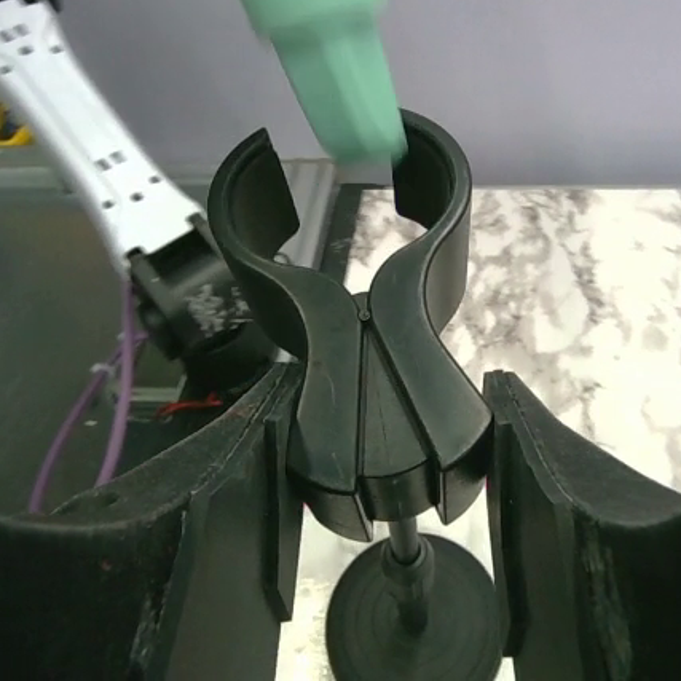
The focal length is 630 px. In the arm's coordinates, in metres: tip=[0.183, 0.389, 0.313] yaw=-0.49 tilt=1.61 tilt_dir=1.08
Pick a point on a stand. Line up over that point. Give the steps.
Stand: pixel (409, 610)
Spot straight below the gripper: (399, 384)
Offset right in the picture ≈ -0.009 m
Offset up in the picture ≈ 0.026 m (measured parallel to the ground, though from here the point appears below the landing spot)
Picture right, in the arm's axes = (cos(yaw), sin(yaw)) = (cos(-0.49), sin(-0.49)) = (0.882, -0.471)
Picture up, in the arm's axes = (-sin(yaw), cos(yaw)) = (0.471, 0.882)
Move = offset right * picture right + offset up * picture up = -0.009 * (0.882, -0.471) + 0.026 * (0.471, 0.882) = (0.004, 0.027) m
Goal = tip + move = (0.183, 0.389) + (0.004, 0.027) = (0.187, 0.416) m
Distance to move = sqrt(0.004^2 + 0.027^2) = 0.027 m
Lined up already (within 0.02 m)? 0.027 >= 0.02, so no
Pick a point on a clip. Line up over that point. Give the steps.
Clip: pixel (375, 337)
Spot straight below the gripper: (399, 384)
Offset right in the picture ≈ -0.003 m
Offset up in the picture ≈ -0.007 m (measured parallel to the ground, though from here the point appears above the landing spot)
Picture right, in the arm's axes = (cos(yaw), sin(yaw)) = (cos(-0.49), sin(-0.49)) = (0.882, -0.471)
Picture up, in the arm's axes = (-sin(yaw), cos(yaw)) = (0.471, 0.882)
Move = offset right * picture right + offset up * picture up = -0.003 * (0.882, -0.471) + (-0.007) * (0.471, 0.882) = (-0.006, -0.005) m
Goal = tip + move = (0.183, 0.389) + (-0.006, -0.005) = (0.177, 0.384) m
Distance to move = sqrt((-0.006)^2 + (-0.005)^2) = 0.008 m
Lined up already (within 0.02 m)? 0.008 < 0.02, so yes
